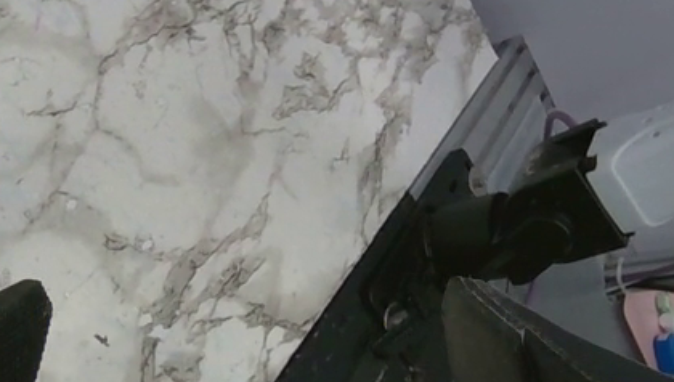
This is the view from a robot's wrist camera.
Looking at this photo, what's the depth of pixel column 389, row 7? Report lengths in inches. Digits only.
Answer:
22.7
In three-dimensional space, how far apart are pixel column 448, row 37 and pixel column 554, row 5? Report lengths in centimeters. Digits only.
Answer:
14.4
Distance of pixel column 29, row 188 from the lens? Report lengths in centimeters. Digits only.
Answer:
30.4
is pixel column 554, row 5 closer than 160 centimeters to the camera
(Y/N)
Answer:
Y.
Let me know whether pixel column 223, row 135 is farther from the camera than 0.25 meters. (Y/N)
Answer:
Y.
